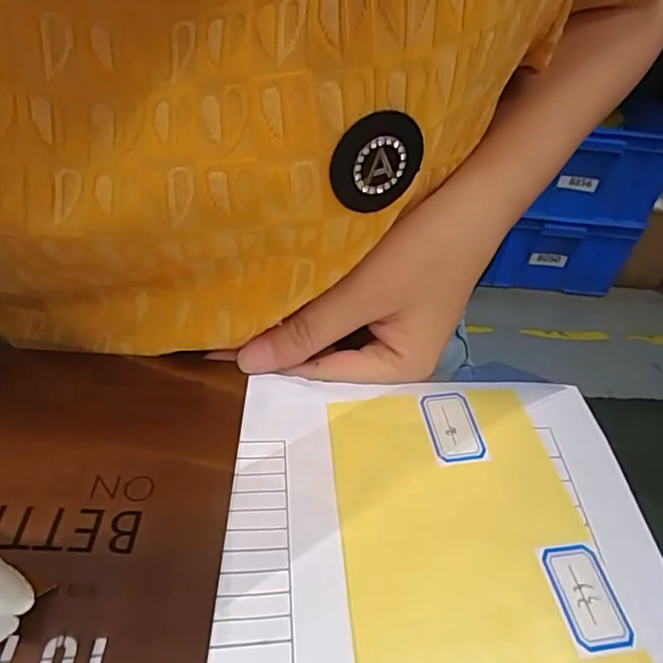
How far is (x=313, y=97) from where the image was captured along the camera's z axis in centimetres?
16.9

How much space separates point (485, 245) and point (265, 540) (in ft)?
0.490

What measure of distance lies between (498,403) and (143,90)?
17.5 centimetres

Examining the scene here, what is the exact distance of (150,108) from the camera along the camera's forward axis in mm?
188

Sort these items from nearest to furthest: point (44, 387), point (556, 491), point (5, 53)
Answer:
1. point (5, 53)
2. point (556, 491)
3. point (44, 387)

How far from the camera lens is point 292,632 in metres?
0.162

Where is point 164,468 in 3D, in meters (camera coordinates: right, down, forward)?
(-0.059, 0.048, 0.198)

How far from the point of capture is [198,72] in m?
0.180

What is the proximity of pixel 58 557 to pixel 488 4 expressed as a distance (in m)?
0.213

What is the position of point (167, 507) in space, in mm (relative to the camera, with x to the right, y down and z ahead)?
(-54, 58, 187)

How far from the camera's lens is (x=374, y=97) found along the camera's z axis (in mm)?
170

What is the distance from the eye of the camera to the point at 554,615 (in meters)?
0.171

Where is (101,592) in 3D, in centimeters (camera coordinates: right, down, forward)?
(-6.8, 7.7, 16.6)

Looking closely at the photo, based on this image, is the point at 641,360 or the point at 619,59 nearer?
the point at 619,59

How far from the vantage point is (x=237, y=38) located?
0.174m

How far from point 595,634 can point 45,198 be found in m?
0.221

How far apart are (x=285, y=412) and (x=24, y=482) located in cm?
9.2

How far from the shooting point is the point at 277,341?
0.763 feet

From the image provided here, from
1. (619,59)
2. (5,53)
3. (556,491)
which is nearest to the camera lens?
(5,53)

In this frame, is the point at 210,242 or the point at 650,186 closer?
the point at 210,242

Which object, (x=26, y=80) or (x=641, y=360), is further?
(x=641, y=360)

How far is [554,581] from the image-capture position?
7.02 inches

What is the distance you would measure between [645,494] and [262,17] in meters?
0.206
